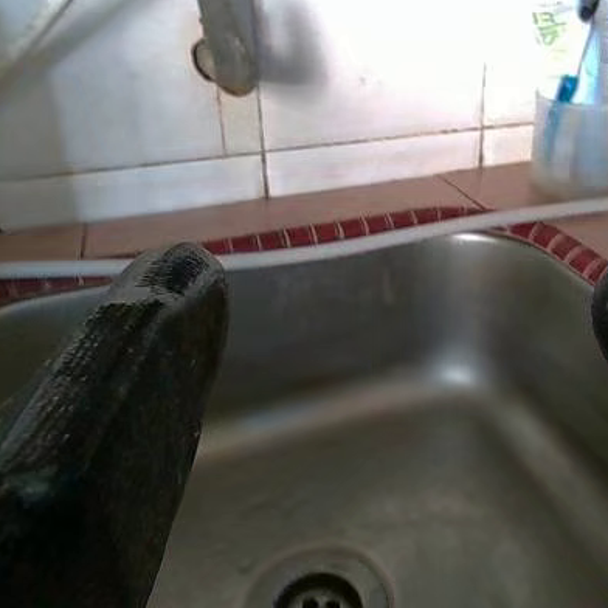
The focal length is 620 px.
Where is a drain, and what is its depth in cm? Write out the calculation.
Pixel: (317, 577)
Opposite edges: (259, 577), (380, 577)
Apparent size = 380 - 259 = 121 px
True size ≈ 7.3 cm
Depth = focal length * true size / apparent size = 620 * 7.3 / 121 = 37.4 cm
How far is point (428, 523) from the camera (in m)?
0.40
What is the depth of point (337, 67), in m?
0.47
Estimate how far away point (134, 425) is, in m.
0.07
